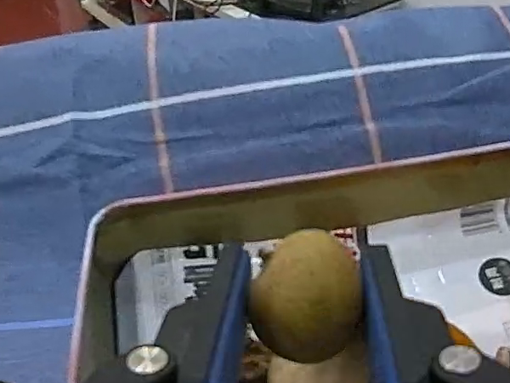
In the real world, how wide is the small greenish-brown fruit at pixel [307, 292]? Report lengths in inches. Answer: 0.9 in
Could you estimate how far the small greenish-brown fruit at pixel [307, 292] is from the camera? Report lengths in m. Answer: 0.101 m
